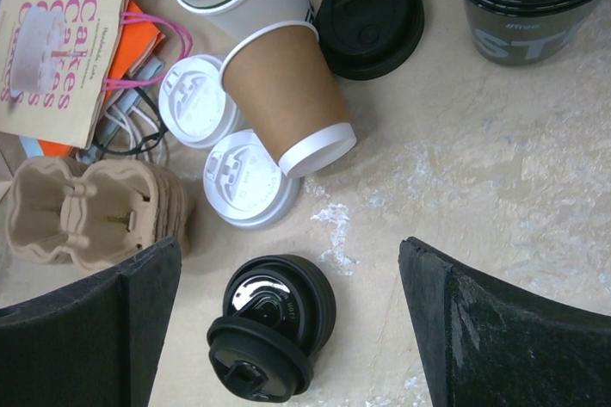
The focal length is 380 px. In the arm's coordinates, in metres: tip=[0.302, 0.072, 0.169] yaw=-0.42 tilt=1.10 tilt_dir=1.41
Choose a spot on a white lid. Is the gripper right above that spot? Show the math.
White lid: pixel (252, 194)
Going straight down, the gripper lands at: (382, 252)
Gap right in the picture ≈ -0.106 m
Gap up in the picture ≈ 0.050 m
Picture right, in the arm's axes = (cos(yaw), sin(yaw)) = (cos(-0.42), sin(-0.42)) = (0.913, -0.408)
Picture up, in the arm's axes = (-sin(yaw), cos(yaw)) = (0.408, 0.913)
Move = gap right · picture right + gap up · picture up = -0.106 · (0.913, -0.408) + 0.050 · (0.408, 0.913) = (-0.076, 0.089) m
Goal = tip + move = (0.302, 0.072) + (-0.076, 0.089) = (0.226, 0.161) m
Length of the move = √((-0.076)² + 0.089²) = 0.117 m
Lined up (within 0.02 m)? 0.117 ≥ 0.02, so no
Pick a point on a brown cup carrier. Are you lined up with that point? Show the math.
Brown cup carrier: pixel (92, 213)
Going straight down, the gripper lands at: (382, 252)
Gap right in the picture ≈ -0.247 m
Gap up in the picture ≈ 0.035 m
Picture right, in the arm's axes = (cos(yaw), sin(yaw)) = (cos(-0.42), sin(-0.42)) = (0.913, -0.408)
Picture up, in the arm's axes = (-sin(yaw), cos(yaw)) = (0.408, 0.913)
Move = gap right · picture right + gap up · picture up = -0.247 · (0.913, -0.408) + 0.035 · (0.408, 0.913) = (-0.211, 0.133) m
Goal = tip + move = (0.302, 0.072) + (-0.211, 0.133) = (0.091, 0.205) m
Length of the move = √((-0.211)² + 0.133²) = 0.249 m
Lined up (within 0.02 m)? 0.249 ≥ 0.02, so no
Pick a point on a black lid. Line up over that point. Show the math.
Black lid: pixel (368, 24)
Going straight down, the gripper lands at: (382, 252)
Gap right in the picture ≈ 0.002 m
Gap up in the picture ≈ 0.174 m
Picture right, in the arm's axes = (cos(yaw), sin(yaw)) = (cos(-0.42), sin(-0.42)) = (0.913, -0.408)
Picture up, in the arm's axes = (-sin(yaw), cos(yaw)) = (0.408, 0.913)
Move = gap right · picture right + gap up · picture up = 0.002 · (0.913, -0.408) + 0.174 · (0.408, 0.913) = (0.073, 0.158) m
Goal = tip + move = (0.302, 0.072) + (0.073, 0.158) = (0.375, 0.230) m
Length of the move = √(0.073² + 0.158²) = 0.174 m
Already lined up (within 0.02 m)? 0.174 ≥ 0.02, so no
